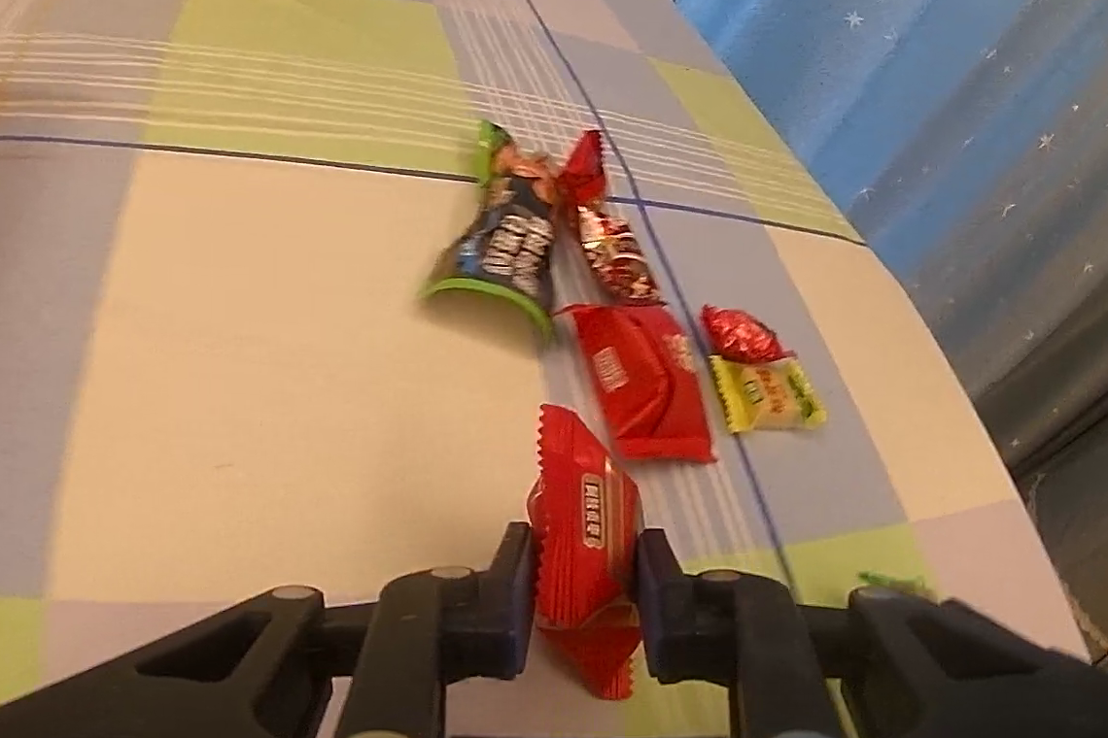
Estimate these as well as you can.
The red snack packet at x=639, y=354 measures 0.035 m across.
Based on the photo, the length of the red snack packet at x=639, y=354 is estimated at 0.054 m.
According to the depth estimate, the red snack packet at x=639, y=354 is 0.237 m from the camera.
